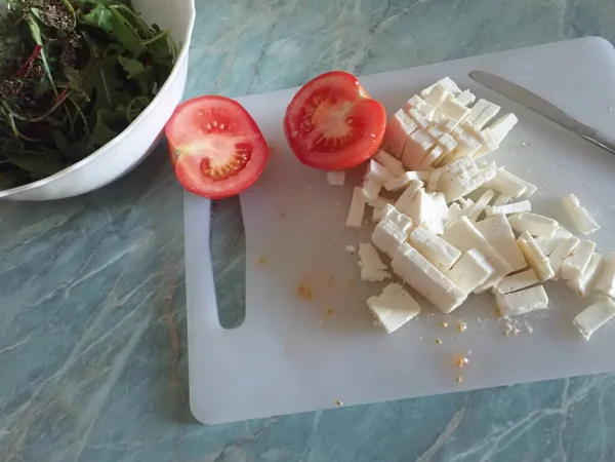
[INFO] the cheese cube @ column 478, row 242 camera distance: 55.5 centimeters
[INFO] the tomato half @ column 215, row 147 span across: 6.7 centimeters
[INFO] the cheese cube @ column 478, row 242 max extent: 4.5 centimeters
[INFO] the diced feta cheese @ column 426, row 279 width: 1.8 centimeters
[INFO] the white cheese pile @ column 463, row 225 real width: 17.0 centimeters
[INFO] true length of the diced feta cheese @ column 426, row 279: 4.8 centimeters
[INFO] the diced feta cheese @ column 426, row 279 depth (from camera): 54.6 centimeters
